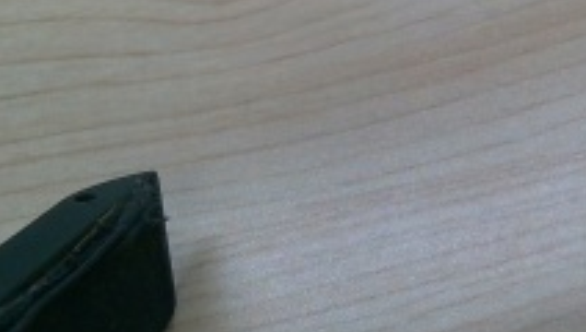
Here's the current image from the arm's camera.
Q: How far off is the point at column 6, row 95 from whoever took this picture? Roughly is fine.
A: The image puts the point at column 6, row 95 at a depth of 13 cm.
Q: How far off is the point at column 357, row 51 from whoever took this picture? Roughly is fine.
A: The image puts the point at column 357, row 51 at a depth of 12 cm.
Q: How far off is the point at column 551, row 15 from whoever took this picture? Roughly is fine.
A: The image puts the point at column 551, row 15 at a depth of 11 cm.
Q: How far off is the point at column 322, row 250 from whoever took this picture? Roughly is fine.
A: The image puts the point at column 322, row 250 at a depth of 10 cm.
